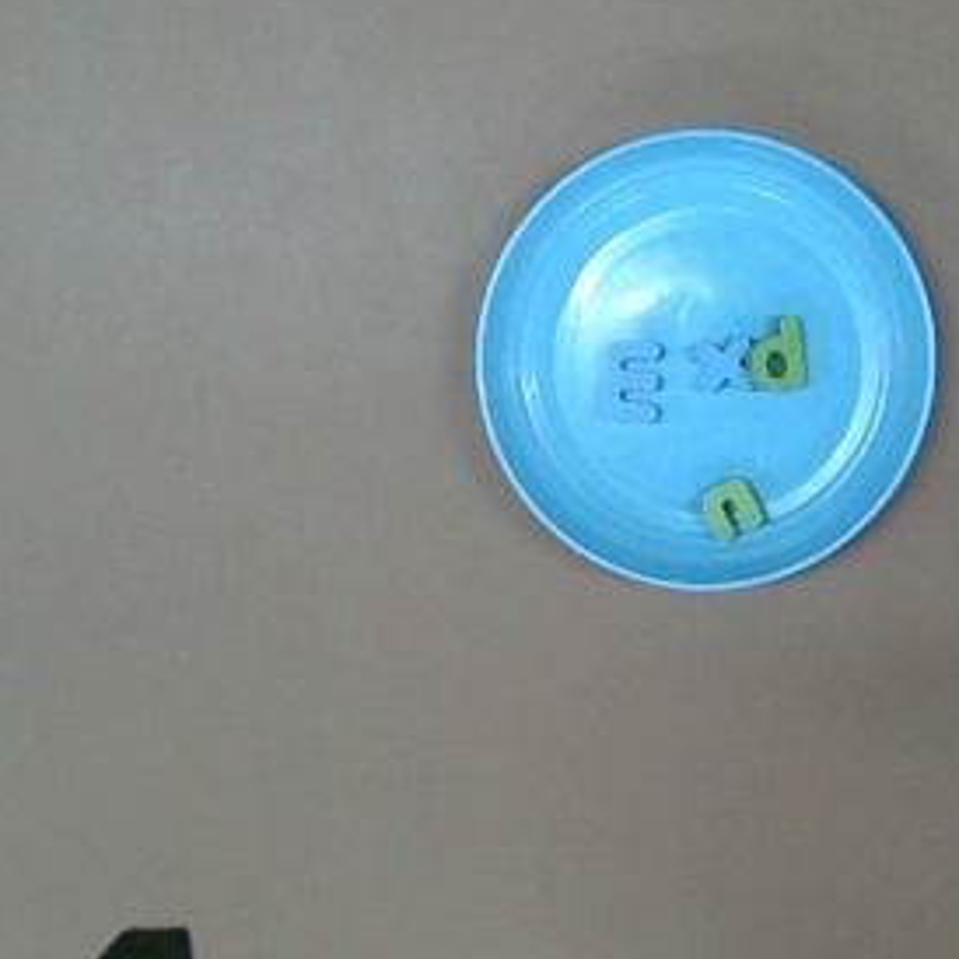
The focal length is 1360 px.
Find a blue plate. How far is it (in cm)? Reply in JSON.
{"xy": [705, 344], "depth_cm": 60.5}
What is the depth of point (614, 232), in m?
0.596
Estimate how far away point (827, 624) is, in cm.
62.7
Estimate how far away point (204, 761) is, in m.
0.648
